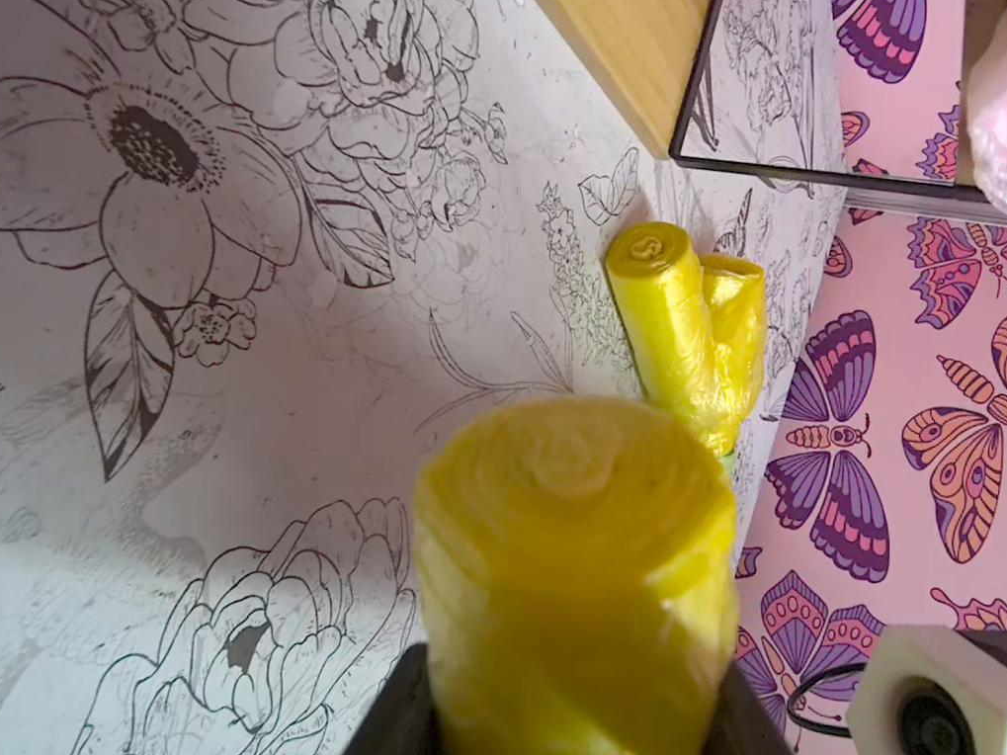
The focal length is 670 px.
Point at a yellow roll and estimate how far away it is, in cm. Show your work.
Location: (573, 504)
Edge pixels: (429, 656), (730, 656)
Span in pixels = 730 - 429 = 301 px
Actual span: about 3.6 cm
Depth = focal length * actual span / span in pixels = 670 * 3.6 / 301 = 8.0 cm
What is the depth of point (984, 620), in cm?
73.5
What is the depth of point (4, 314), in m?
0.152
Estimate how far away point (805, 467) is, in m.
0.878
